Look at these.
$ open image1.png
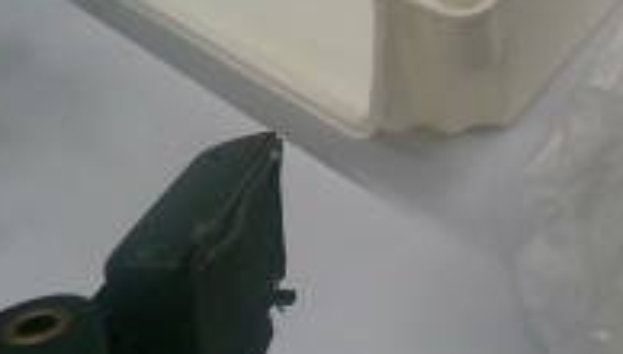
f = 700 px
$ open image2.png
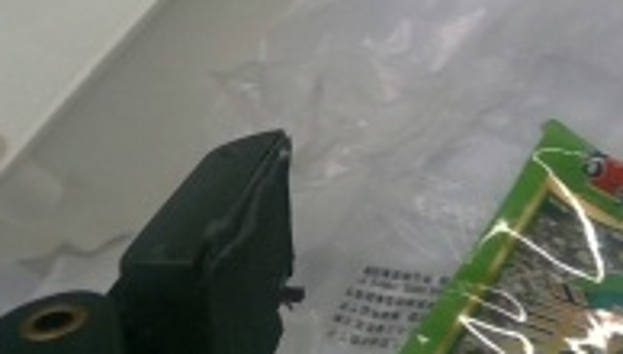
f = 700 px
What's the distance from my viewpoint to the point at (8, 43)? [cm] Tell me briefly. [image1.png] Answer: I'd say 37.9 cm.
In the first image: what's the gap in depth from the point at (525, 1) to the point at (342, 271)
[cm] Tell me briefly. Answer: 4.4 cm, approximately.
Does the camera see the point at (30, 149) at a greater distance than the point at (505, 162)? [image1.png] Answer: yes
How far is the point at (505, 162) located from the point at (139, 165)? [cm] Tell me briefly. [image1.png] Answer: Around 15.1 cm, point to point.
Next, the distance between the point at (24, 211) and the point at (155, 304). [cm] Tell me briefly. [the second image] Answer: It comes to 16.7 cm.
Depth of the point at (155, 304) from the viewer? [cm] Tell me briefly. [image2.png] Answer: Roughly 7.2 cm.
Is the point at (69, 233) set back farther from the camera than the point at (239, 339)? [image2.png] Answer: yes
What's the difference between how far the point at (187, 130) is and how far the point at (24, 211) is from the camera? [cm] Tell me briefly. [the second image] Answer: Around 4.8 cm deeper.
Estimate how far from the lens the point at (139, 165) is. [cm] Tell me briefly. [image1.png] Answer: It's about 30.5 cm away.
